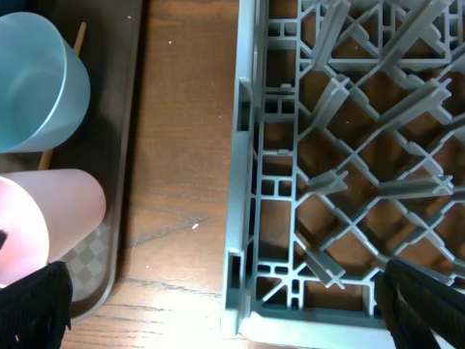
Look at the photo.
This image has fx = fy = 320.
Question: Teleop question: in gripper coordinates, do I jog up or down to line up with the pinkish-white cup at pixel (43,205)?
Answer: Down

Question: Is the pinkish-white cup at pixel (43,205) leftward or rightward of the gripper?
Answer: Left

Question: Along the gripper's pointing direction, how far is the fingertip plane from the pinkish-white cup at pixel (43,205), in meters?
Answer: 0.099 m

